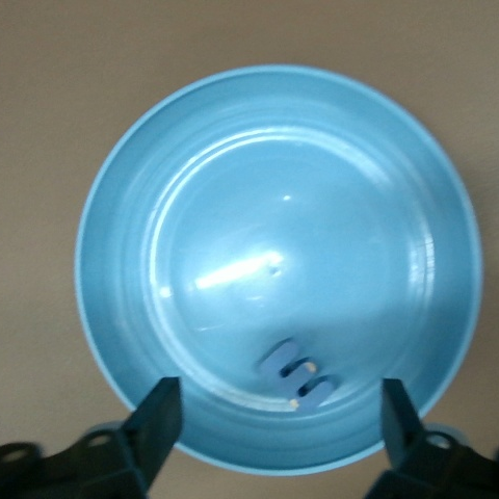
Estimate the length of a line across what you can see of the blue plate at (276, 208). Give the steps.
Real span ~ 19.6 cm
Opposite edges: (121, 139), (437, 397)
Apparent span = sqrt((437 - 121)**2 + (397 - 139)**2) = 408 px
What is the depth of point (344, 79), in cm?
18.6
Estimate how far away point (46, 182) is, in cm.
23.3
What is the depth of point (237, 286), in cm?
21.9
